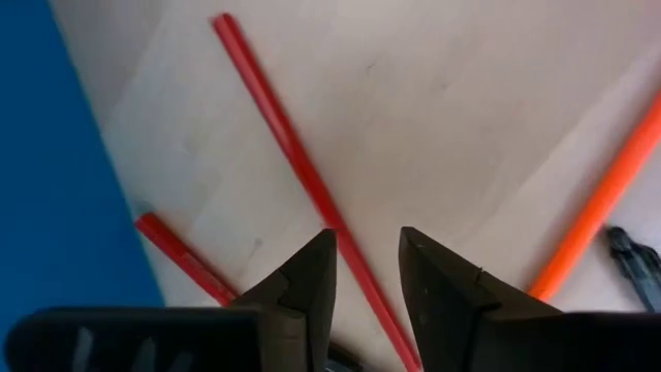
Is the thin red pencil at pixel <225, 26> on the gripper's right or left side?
left

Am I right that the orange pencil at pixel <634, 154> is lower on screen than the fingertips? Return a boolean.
false

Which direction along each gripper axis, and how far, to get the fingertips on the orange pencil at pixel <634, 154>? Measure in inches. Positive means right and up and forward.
[3.8, 1.1, 0.7]

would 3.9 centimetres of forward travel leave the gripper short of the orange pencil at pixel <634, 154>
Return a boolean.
false

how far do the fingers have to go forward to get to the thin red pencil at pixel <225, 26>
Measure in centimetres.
2.8

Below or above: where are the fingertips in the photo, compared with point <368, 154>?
below

